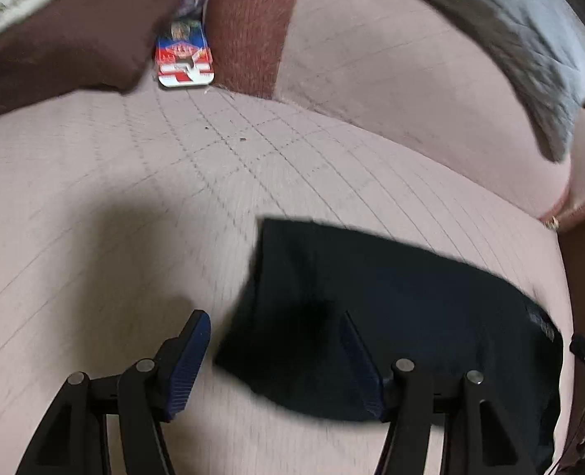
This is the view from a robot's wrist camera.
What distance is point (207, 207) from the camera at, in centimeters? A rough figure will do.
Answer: 16 cm
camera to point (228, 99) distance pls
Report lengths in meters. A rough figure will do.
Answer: 0.22 m
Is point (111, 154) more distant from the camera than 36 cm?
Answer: no
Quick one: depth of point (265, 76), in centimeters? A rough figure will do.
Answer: 23 cm
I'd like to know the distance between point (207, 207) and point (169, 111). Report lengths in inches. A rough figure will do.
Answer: 4 in
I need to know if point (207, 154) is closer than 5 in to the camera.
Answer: no
